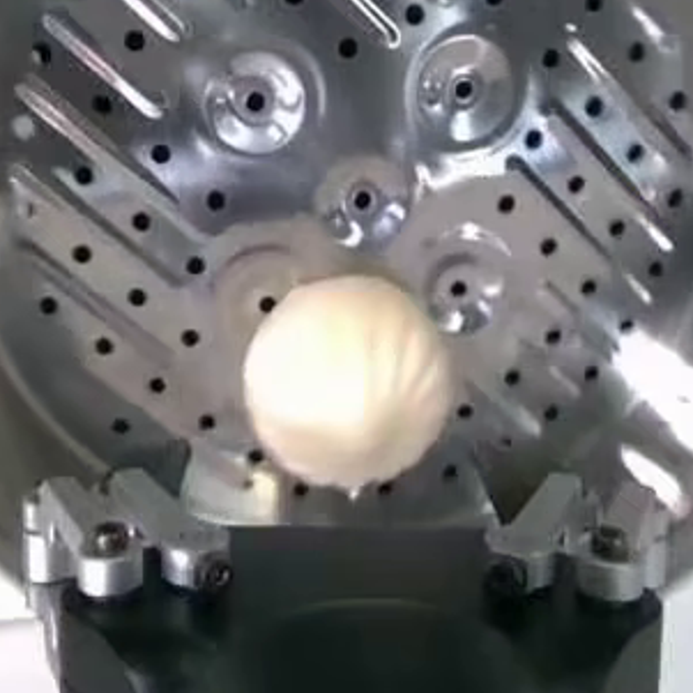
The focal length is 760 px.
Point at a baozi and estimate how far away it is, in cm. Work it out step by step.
Position in the image: (348, 381)
Endpoints: (272, 458), (422, 308)
Apparent span = sqrt((422 - 272)^2 + (458 - 308)^2) = 212 px
Physical span ≈ 7.4 cm
Depth = focal length * physical span / apparent span = 760 * 7.4 / 212 = 26.5 cm
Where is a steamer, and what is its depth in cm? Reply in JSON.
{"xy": [590, 127], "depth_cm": 26.9}
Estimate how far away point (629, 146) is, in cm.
27.3
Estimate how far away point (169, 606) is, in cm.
14.0
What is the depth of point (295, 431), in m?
0.256
